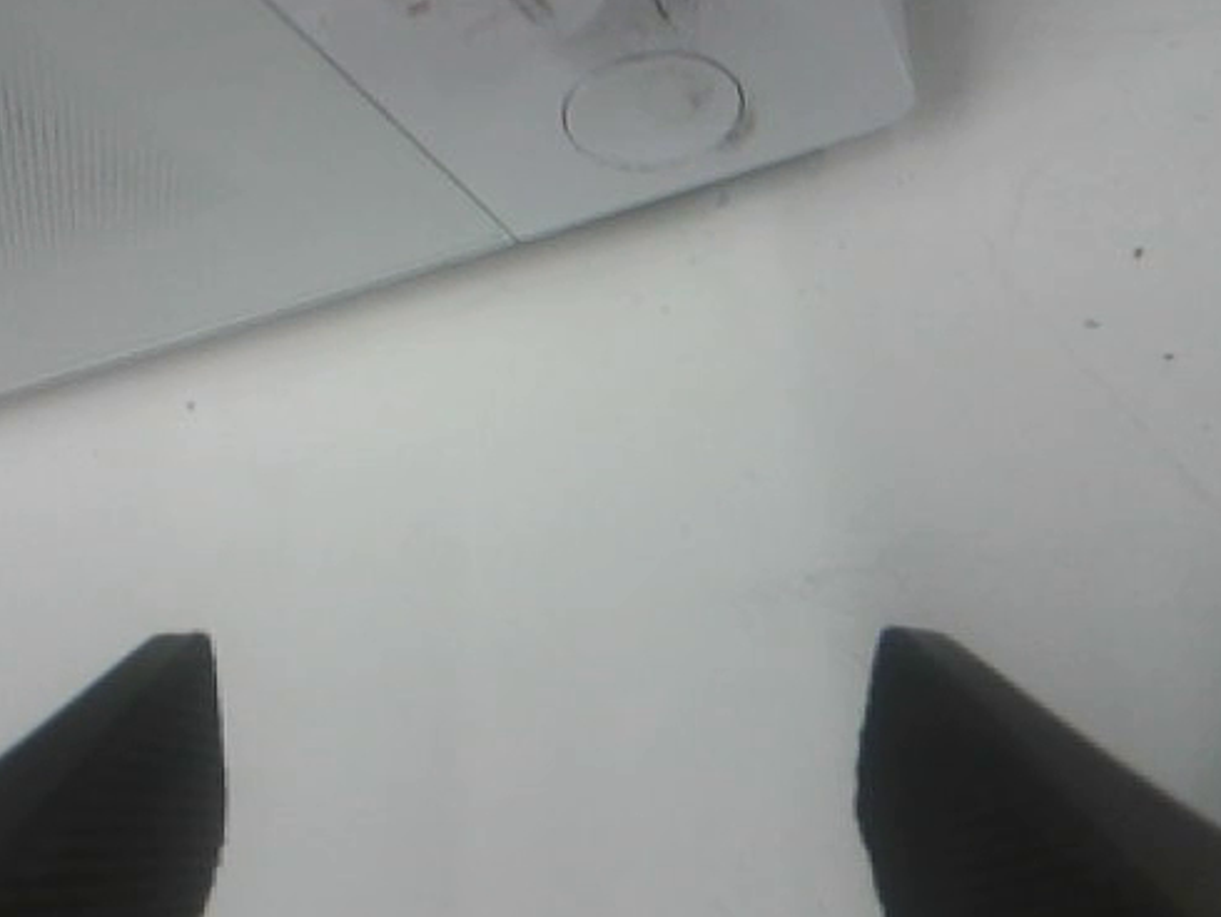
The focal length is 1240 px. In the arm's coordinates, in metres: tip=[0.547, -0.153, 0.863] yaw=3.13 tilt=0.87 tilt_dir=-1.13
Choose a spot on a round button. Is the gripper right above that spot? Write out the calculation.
Round button: pixel (654, 110)
Going straight down, the gripper lands at: (839, 814)
Gap right in the image ≈ -0.015 m
Gap up in the image ≈ 0.131 m
Image right, in the arm's axes = (cos(yaw), sin(yaw)) = (cos(3.13), sin(3.13)) = (-1.000, 0.012)
Image up, in the arm's axes = (-sin(yaw), cos(yaw)) = (-0.012, -1.000)
Move = gap right × image right + gap up × image up = -0.015 × (-1.000, 0.012) + 0.131 × (-0.012, -1.000) = (0.013, -0.131) m
Goal = tip + move = (0.547, -0.153) + (0.013, -0.131) = (0.560, -0.284) m
Distance to move = √(0.013² + (-0.131)²) = 0.132 m
Lined up (within 0.02 m)? 0.132 ≥ 0.02, so no
